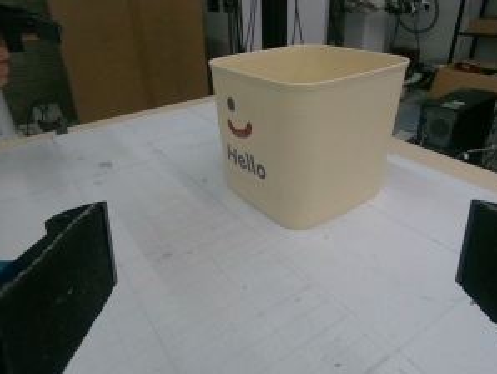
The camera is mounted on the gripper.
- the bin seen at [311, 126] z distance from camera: 0.301 metres
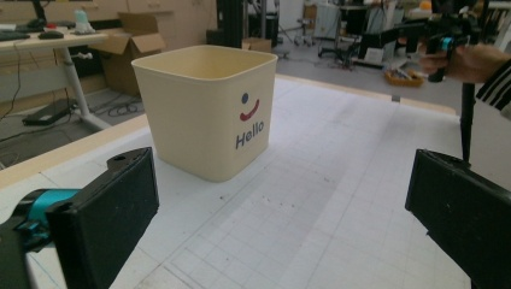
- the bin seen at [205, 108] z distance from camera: 0.296 metres
